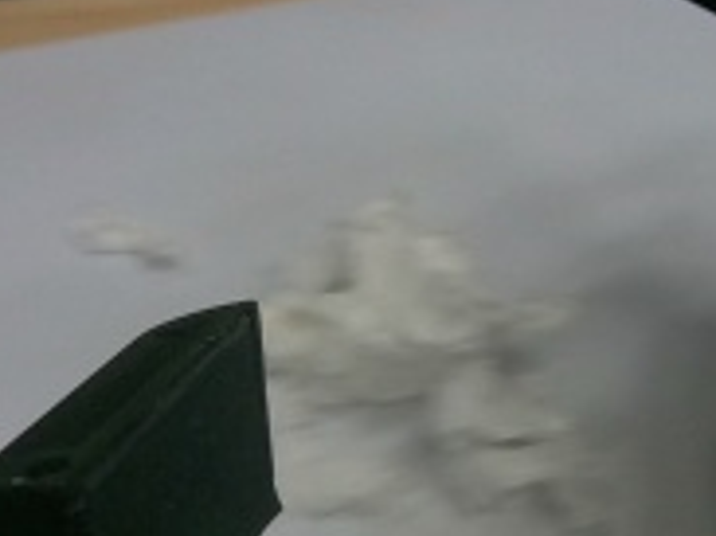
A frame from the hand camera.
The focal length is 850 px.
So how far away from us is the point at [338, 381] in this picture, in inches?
around 9.9 inches
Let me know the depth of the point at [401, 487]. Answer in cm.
around 22.8 centimeters
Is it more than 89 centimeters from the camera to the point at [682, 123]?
no
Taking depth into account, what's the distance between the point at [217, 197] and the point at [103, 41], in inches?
around 5.3 inches
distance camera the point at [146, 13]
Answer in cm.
around 49.5 centimeters
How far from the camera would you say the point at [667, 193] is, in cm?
around 35.2 centimeters
